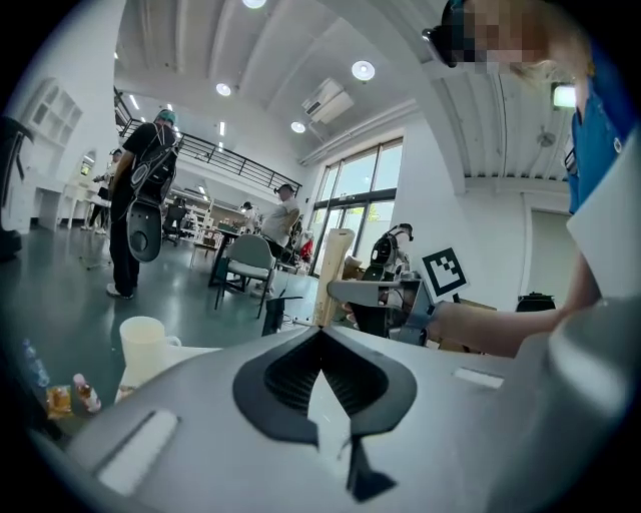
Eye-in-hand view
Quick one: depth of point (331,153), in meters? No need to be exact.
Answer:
5.21 m
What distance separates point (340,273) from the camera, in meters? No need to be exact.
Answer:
0.22 m
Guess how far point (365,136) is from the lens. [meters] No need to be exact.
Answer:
3.94 m
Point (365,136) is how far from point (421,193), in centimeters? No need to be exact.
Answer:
293 cm
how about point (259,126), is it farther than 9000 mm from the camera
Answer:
no
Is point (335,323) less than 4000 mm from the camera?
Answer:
yes
